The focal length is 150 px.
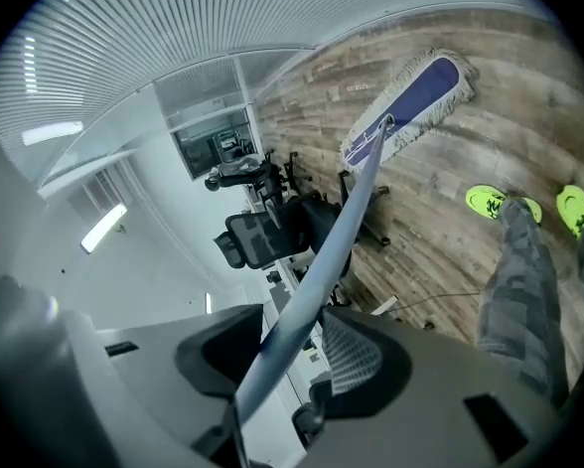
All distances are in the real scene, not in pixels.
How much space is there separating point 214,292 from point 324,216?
5.49 m

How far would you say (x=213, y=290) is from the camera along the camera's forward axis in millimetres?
4841

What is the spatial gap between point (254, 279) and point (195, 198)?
141.96 inches

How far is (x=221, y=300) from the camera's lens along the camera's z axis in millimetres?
4873

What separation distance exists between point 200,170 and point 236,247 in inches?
128.35

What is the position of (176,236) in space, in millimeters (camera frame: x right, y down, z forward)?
(-3065, 75, 3420)

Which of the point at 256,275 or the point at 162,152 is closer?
the point at 162,152

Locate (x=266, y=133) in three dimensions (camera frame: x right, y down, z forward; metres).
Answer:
(-0.498, -1.981, 2.634)

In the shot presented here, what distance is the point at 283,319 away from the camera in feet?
0.31

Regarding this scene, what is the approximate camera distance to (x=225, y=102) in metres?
2.49

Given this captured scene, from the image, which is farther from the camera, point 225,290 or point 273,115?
point 225,290

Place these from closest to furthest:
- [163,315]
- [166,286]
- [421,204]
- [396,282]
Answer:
[421,204]
[396,282]
[163,315]
[166,286]

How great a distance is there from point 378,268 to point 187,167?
412.3 centimetres

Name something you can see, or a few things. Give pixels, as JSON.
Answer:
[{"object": "pole", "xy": [313, 275]}]

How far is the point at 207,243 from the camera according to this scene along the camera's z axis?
4062mm

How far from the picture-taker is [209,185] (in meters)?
1.62

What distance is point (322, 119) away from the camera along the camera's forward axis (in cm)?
114.9

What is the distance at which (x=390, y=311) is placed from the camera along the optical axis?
4.283 ft
